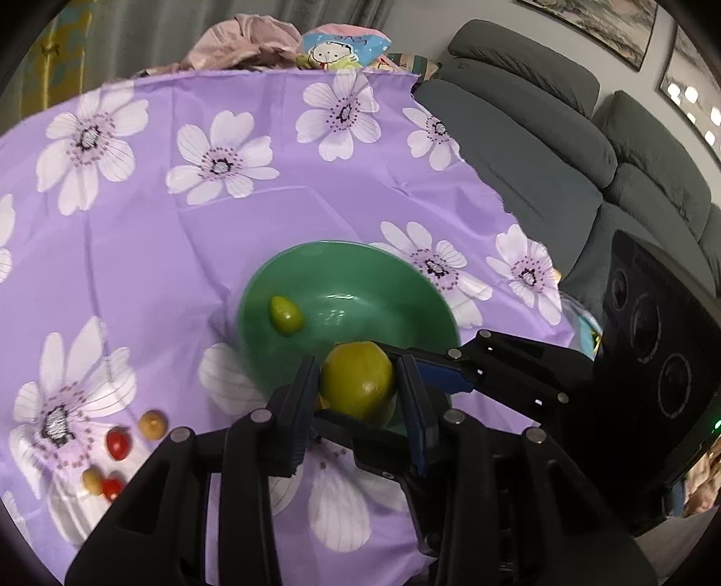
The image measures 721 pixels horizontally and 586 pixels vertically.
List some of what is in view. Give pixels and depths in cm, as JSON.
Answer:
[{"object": "grey sofa", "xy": [563, 158], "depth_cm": 59.1}, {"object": "small green fruit", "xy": [285, 314], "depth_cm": 27.6}, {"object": "green bowl", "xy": [361, 271], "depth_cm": 32.1}, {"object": "large yellow-green fruit", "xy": [356, 388], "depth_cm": 10.5}]

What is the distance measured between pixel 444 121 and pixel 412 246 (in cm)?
46.4

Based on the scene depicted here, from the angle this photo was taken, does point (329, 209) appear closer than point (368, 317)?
No

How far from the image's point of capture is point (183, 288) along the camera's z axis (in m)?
0.275

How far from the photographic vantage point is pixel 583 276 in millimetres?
593

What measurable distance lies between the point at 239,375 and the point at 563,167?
89.8cm

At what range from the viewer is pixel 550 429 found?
3.69 inches

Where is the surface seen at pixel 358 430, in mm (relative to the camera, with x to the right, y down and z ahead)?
(-1, 51, 94)

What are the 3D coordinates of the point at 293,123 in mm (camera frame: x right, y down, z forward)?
(-156, -394, 534)

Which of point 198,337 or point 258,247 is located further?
point 258,247

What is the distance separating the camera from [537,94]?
584mm

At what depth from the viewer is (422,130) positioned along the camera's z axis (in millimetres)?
645

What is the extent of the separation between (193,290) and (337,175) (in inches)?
16.90

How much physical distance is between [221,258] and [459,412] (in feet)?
1.102

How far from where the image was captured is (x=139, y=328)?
0.230 meters

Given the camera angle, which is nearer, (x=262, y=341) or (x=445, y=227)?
(x=262, y=341)

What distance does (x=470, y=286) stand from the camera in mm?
467

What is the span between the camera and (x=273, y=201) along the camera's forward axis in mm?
439
